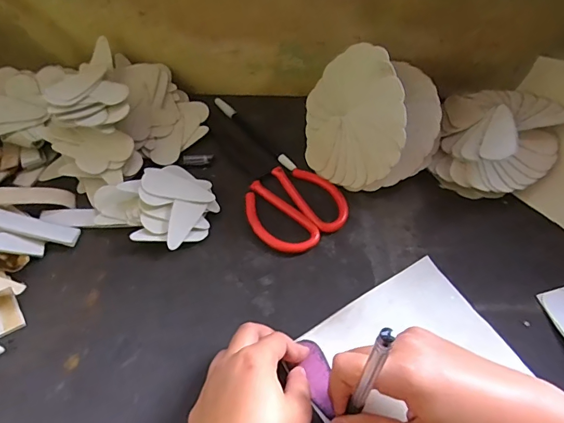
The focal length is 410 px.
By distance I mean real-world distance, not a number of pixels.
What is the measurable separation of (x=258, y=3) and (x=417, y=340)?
36.0cm

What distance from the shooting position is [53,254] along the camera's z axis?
0.376 m

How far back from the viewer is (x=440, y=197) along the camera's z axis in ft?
1.471

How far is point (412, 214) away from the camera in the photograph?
42.8 centimetres

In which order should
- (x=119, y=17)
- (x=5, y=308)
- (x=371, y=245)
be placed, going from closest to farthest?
1. (x=5, y=308)
2. (x=371, y=245)
3. (x=119, y=17)

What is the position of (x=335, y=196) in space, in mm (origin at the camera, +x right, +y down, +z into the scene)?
(56, -15, 435)

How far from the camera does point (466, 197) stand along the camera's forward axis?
453 mm

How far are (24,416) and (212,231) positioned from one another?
0.205 m

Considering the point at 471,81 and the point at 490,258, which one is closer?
the point at 490,258

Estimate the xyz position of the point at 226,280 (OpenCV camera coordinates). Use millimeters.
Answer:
(-50, 63, 371)

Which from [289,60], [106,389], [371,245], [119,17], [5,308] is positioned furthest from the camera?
[289,60]

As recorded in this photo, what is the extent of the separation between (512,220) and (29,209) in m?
0.485

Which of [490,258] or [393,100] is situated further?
[490,258]

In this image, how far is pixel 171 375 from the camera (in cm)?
31.8

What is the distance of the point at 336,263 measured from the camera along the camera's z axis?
1.276 ft

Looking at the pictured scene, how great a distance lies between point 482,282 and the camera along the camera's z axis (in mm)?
386

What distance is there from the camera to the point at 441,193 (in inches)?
17.86

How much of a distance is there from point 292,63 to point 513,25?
0.810 ft

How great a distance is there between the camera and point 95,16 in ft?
1.460

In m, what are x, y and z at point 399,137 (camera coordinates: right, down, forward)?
(0.104, -0.065, 0.372)

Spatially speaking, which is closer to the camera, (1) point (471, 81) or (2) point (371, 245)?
(2) point (371, 245)

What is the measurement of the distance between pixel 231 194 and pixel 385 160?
0.516 ft

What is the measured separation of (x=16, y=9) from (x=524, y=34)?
56.3 cm
